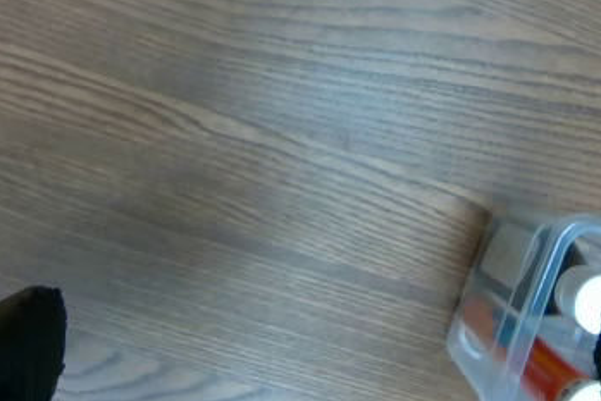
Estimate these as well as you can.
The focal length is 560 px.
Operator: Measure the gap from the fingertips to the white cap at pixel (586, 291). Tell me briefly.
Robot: 219 millimetres away.
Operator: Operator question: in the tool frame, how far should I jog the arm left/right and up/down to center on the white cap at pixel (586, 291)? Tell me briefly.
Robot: It's 124 millimetres to the right and 119 millimetres down.
